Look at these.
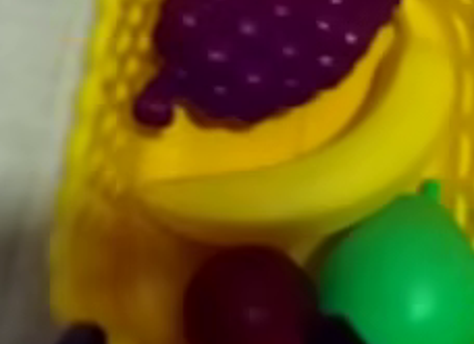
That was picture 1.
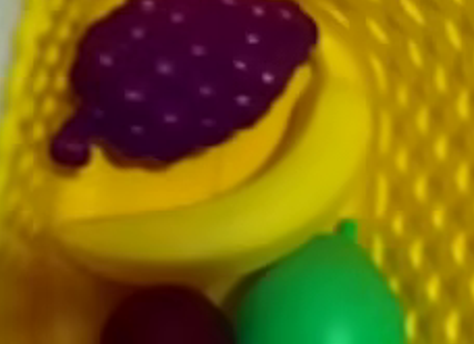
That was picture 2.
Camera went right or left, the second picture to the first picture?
Left.
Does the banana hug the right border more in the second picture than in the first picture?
No.
